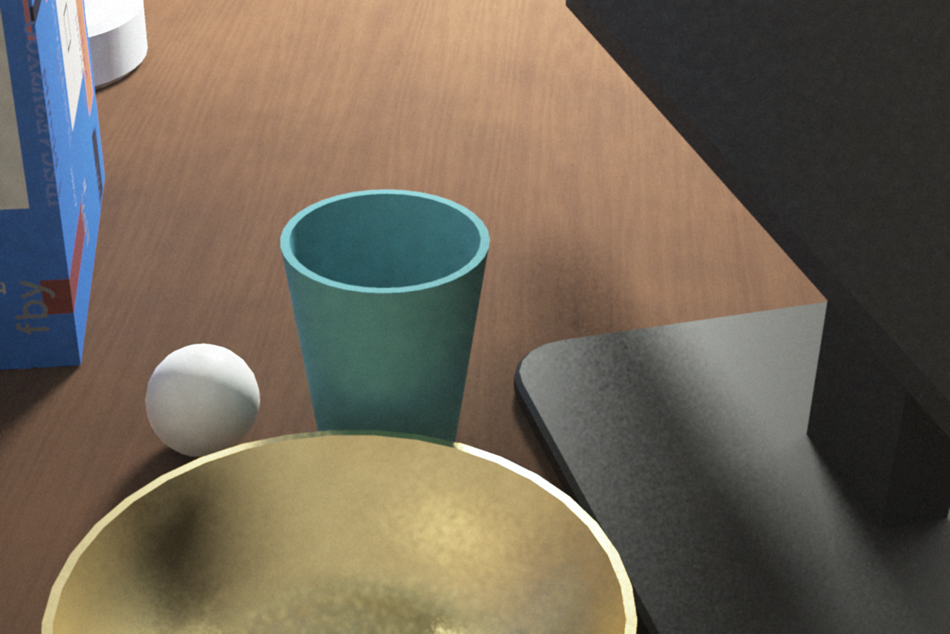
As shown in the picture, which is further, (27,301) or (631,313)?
(631,313)

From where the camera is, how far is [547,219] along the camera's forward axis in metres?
0.734

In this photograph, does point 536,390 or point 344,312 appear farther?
point 536,390

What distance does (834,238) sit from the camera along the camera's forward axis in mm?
519

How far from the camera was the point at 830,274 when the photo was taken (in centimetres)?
52.6

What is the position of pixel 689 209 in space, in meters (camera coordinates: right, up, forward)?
(0.098, 0.049, 0.744)

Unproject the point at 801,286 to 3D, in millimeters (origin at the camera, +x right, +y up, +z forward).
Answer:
(138, 13, 688)

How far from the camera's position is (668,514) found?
1.778 feet

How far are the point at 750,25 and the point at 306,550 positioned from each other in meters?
0.232

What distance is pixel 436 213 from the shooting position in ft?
1.878

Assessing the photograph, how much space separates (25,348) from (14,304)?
0.065 ft

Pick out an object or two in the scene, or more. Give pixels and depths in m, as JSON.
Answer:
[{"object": "ball", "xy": [202, 400], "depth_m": 0.556}]

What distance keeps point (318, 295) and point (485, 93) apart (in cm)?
34.3

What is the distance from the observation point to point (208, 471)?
1.709 ft

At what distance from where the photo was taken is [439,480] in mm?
530

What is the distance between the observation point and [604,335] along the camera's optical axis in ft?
2.082

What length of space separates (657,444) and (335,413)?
0.114m

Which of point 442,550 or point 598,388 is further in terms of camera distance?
point 598,388
